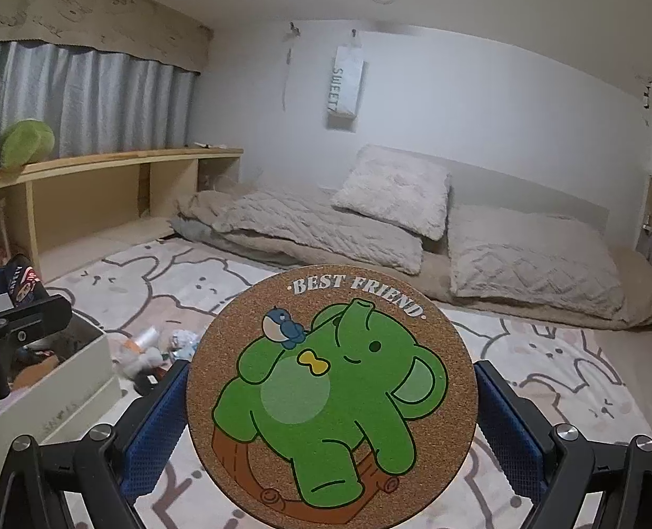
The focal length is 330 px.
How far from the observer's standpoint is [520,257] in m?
0.889

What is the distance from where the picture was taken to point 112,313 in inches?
23.42

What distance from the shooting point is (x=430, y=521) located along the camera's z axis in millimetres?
281

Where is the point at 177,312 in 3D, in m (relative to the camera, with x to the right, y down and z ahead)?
(-0.330, 0.106, 0.668)

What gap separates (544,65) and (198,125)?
1629mm

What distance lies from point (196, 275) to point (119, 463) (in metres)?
0.839

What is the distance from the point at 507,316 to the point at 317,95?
112.3 centimetres

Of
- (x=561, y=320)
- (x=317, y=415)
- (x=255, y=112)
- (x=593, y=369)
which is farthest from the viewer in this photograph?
(x=255, y=112)

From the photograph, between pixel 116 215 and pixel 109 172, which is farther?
pixel 116 215

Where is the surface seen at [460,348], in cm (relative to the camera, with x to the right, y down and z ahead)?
(4.4, 2.8, 9.9)

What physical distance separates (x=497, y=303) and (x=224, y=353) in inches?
37.41

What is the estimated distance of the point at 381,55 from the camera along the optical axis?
1134 mm

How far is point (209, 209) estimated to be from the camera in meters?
1.079

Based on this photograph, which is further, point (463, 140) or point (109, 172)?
point (463, 140)

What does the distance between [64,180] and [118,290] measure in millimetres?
494

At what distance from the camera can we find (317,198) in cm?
115.5

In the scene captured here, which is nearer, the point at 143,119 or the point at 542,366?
the point at 542,366

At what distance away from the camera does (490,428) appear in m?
0.085

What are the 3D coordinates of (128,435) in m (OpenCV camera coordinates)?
(-0.052, 0.044, 0.065)

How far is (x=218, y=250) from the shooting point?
1021 mm

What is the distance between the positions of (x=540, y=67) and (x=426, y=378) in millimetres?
1511

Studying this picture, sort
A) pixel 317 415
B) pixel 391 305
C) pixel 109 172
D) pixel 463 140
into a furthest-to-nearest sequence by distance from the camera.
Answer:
pixel 463 140 > pixel 109 172 > pixel 391 305 > pixel 317 415

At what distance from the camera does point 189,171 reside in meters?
1.128
